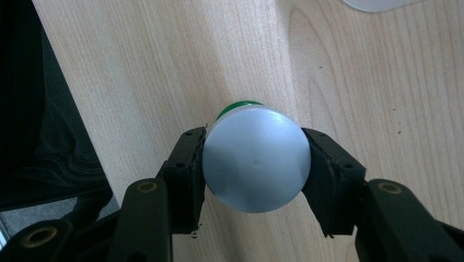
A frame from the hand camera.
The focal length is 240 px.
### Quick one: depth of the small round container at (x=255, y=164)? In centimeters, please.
8.4

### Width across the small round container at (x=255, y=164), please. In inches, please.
1.5

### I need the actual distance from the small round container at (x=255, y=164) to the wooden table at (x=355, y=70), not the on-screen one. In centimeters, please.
8.9

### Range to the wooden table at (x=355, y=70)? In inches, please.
5.2

